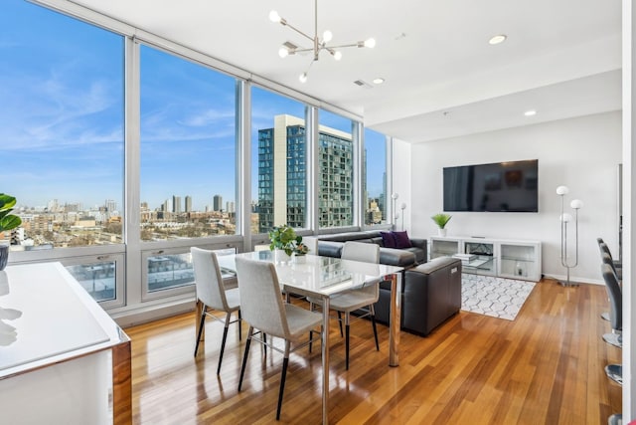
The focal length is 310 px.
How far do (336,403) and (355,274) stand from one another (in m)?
0.83

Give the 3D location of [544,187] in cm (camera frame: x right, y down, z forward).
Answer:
(388, -43, 536)

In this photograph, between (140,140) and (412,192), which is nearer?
(140,140)

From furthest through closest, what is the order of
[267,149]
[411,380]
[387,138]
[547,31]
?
[387,138] > [267,149] > [547,31] > [411,380]

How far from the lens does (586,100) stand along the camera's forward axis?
414 centimetres

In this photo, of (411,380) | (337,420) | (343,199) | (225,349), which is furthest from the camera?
(343,199)

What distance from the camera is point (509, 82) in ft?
13.0

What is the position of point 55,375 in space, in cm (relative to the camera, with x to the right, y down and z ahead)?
(-67, 41, 79)

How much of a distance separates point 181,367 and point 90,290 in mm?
1464

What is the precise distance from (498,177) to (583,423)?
4.62 metres

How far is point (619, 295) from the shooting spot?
221 centimetres

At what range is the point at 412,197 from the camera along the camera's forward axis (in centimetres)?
709

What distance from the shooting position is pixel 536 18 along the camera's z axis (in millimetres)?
3025

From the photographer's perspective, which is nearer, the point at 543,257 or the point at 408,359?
the point at 408,359

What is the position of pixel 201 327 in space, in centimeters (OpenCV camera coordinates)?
(-97, 96, 260)

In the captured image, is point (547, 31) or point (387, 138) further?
point (387, 138)

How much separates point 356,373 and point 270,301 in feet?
3.23

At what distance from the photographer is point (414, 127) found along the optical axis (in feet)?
18.3

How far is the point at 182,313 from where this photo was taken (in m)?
3.63

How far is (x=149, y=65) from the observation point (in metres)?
3.46

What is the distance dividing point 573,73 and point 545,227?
2.78 meters

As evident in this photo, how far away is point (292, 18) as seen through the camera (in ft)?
10.1

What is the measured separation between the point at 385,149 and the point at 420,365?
18.9ft
